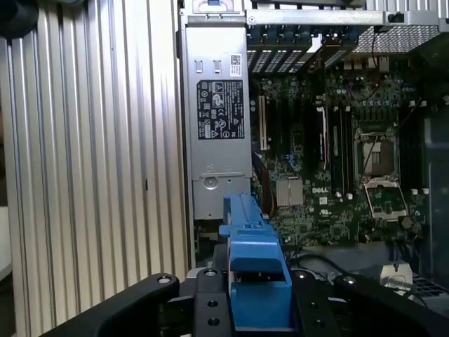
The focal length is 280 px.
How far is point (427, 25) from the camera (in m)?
0.317
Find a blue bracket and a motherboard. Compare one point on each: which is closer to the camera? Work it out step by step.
Blue bracket: at (261, 302), depth: about 10.5 cm
Motherboard: at (335, 144), depth: about 44.9 cm
Compare the depths: 10.5 < 44.9
Closer: blue bracket
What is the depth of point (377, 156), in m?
0.470
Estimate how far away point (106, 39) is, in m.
0.465
